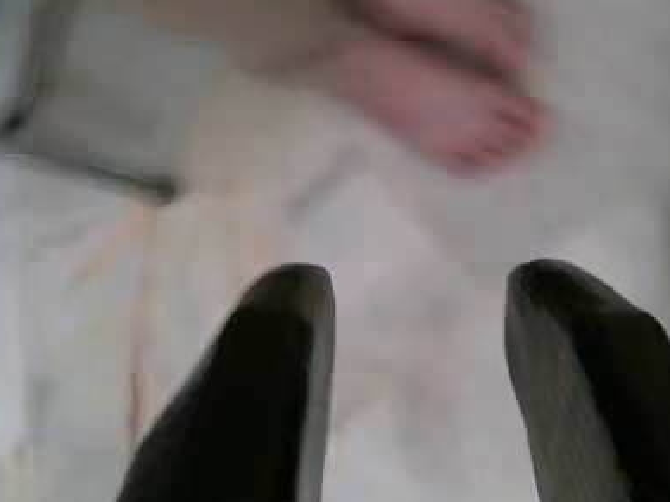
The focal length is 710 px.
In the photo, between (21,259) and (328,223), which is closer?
(328,223)

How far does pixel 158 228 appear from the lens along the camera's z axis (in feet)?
2.555

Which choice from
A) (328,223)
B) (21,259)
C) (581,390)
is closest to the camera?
(581,390)

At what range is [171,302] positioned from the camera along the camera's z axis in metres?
0.756

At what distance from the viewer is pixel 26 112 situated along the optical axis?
84.4 cm

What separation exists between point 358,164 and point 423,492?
314mm

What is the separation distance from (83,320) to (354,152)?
0.357 m

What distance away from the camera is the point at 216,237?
2.465 ft

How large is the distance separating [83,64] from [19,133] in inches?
4.41

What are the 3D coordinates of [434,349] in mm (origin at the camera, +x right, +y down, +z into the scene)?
(90, 90, 638)

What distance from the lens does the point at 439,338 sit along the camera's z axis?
25.07 inches

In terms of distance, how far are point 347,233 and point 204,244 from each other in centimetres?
16.6

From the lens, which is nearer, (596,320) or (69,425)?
(596,320)

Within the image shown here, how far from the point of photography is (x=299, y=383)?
67 mm

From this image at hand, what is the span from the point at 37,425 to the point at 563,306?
2.702 feet

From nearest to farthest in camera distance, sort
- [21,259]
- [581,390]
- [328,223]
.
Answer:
[581,390] → [328,223] → [21,259]

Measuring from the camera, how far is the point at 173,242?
0.769 metres

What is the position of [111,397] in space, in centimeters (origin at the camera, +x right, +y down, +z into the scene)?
(-23.9, 15.7, 76.8)

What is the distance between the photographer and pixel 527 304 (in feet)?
0.292

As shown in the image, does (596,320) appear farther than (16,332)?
No

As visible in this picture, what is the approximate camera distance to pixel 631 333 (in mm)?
71

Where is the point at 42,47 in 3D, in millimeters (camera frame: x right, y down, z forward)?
(-350, -244, 850)

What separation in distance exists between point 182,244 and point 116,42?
0.854 ft
